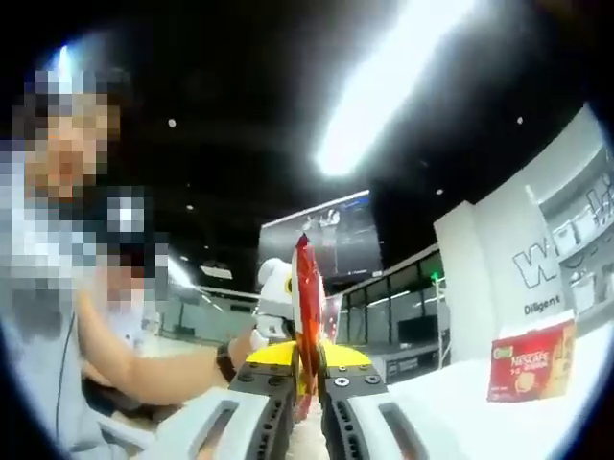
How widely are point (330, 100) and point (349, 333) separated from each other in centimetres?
507.0

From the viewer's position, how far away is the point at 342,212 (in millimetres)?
796

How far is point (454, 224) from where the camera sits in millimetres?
2277

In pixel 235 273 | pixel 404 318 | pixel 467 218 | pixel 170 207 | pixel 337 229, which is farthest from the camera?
pixel 235 273

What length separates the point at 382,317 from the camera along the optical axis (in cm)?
417.9

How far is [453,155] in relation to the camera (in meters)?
1.678

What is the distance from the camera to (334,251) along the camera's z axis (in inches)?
30.11

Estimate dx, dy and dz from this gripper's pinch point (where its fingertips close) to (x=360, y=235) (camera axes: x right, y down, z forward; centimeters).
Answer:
(17.7, -10.4, 59.5)

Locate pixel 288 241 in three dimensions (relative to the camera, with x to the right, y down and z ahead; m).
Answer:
(-0.091, -0.029, 0.920)

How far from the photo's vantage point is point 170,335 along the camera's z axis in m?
4.121

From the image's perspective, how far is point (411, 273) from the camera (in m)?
3.731

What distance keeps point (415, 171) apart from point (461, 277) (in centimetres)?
145.0

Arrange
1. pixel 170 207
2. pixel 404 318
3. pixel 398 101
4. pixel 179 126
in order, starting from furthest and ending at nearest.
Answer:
pixel 404 318 > pixel 170 207 > pixel 179 126 > pixel 398 101

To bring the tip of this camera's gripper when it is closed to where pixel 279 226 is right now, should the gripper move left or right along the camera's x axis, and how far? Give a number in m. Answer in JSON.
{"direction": "left", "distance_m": 0.152}

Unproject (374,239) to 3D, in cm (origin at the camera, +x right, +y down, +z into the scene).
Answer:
(23.2, -3.3, 68.5)

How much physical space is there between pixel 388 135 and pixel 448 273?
1.902m

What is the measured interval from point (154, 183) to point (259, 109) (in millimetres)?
2025

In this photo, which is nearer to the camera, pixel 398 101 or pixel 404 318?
pixel 398 101

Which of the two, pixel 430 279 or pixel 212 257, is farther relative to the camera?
pixel 212 257

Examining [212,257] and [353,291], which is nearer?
[212,257]

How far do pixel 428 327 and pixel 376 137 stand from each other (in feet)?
10.239

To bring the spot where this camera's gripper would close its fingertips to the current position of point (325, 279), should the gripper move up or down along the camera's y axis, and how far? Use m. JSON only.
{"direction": "down", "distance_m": 0.060}

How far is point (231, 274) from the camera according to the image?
15.973 feet

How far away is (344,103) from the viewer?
54.37 inches

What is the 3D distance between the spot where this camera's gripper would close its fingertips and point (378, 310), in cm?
473.3

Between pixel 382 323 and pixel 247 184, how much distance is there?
3883mm

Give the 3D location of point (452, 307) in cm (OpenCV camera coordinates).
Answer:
(184.9, 75.5, 205.0)
